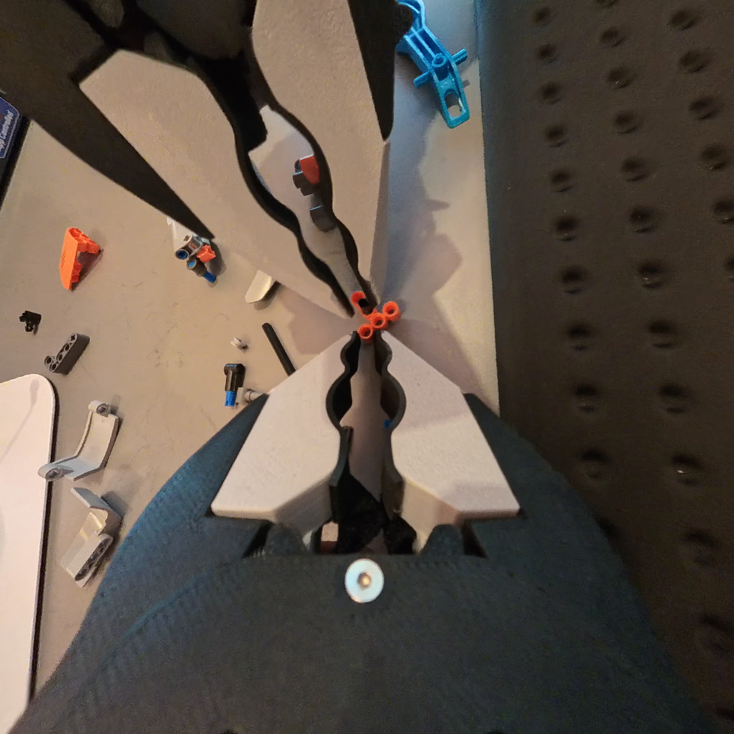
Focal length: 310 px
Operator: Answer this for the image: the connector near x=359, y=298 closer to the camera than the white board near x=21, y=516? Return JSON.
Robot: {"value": true}
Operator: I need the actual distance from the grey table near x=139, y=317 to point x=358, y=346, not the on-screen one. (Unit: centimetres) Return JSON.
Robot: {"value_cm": 16.6}
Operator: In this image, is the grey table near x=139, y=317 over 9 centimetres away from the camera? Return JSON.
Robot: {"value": true}
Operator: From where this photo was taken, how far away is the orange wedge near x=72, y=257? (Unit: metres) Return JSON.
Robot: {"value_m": 0.219}
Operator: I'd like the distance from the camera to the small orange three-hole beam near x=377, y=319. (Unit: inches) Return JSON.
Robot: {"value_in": 5.9}
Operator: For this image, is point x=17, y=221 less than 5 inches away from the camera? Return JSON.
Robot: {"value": false}
